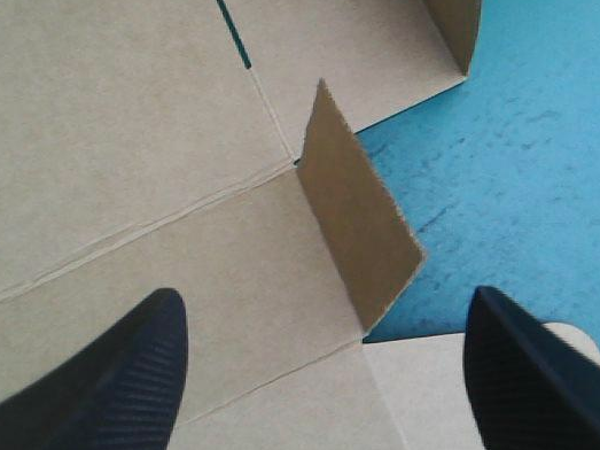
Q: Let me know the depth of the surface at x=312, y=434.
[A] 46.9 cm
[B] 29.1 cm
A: B
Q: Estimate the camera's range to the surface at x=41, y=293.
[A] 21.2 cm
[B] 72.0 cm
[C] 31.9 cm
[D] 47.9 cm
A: C
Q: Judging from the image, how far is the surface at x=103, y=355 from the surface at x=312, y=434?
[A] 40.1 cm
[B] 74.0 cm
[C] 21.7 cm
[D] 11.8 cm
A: C
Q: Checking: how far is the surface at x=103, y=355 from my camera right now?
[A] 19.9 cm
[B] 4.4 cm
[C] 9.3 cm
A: C
